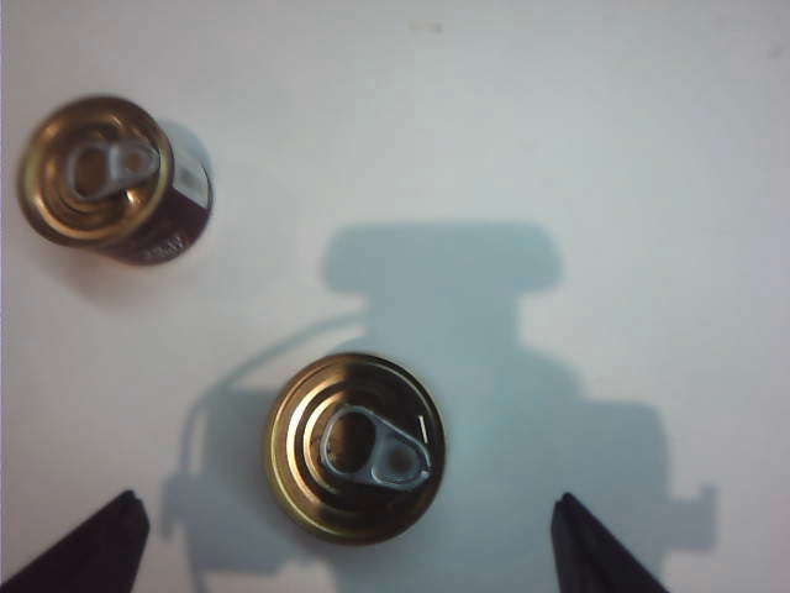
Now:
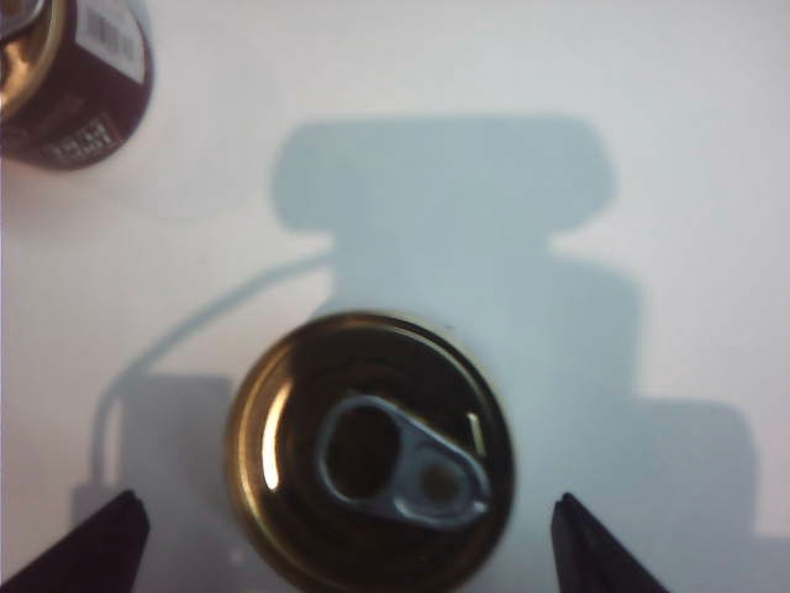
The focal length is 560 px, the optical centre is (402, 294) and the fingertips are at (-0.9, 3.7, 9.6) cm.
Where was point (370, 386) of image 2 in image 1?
[357, 399]
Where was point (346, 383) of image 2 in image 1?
[342, 398]
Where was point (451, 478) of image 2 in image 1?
[407, 457]
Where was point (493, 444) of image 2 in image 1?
[433, 434]
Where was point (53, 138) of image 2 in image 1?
[147, 246]
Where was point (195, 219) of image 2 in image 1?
[241, 297]
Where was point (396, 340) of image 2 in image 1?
[374, 370]
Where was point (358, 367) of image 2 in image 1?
[350, 388]
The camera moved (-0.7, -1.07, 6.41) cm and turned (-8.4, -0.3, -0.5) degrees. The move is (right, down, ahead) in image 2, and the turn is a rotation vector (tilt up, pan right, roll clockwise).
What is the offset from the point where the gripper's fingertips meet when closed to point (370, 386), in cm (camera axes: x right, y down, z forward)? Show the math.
Same point in image 1: (357, 399)
Lens distortion: small
Corrected for the turn = (357, 399) rotated by (8.4, 0.3, 0.5) degrees = (360, 315)
Disparity in y = 315 − 386 = -71 px
Pixels from centre = 315 − 294 = 21 px
Depth = (focal length × move down − pixels from centre × move ahead) / disparity = (560 × (-1.07) − 21 × 6.41) / (-71) = (-599.2 − 134.61) / (-71) = -733.81 / (-71) = 10.3 cm
Right of the camera = (x − centre x) × depth / focal length = (370 − 402) × 10.3 / 560 = -0.6 cm
Down from the camera = (y − centre y) × depth / focal length = (386 − 294) × 10.3 / 560 = 1.7 cm
Offset = (right, down, depth) − fingertips = (-0.6, 1.7, 10.3) − (-0.9, 3.7, 9.6) = (0.3, -2.0, 0.7) cm
Would the fingertips close on that exact spot? no
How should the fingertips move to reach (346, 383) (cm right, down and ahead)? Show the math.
Same point in image 1: (342, 398)
Lens distortion: small
Corrected for the turn = (342, 398) rotated by (8.4, 0.3, 0.5) degrees = (345, 314)
Disparity in y = 314 − 383 = -69 px
Pixels from centre = 314 − 294 = 20 px
Depth = (focal length × move down − pixels from centre × move ahead) / disparity = (560 × (-1.07) − 20 × 6.41) / (-69) = (-599.2 − 128.2) / (-69) = -727.4 / (-69) = 10.5 cm
Right of the camera = (x − centre x) × depth / focal length = (346 − 402) × 10.5 / 560 = -1.1 cm
Down from the camera = (y − centre y) × depth / focal length = (383 − 294) × 10.5 / 560 = 1.7 cm
Offset = (right, down, depth) − fingertips = (-1.1, 1.7, 10.5) − (-0.9, 3.7, 9.6) = (-0.2, -2.0, 0.9) cm
Would the fingertips close on that exact spot? no
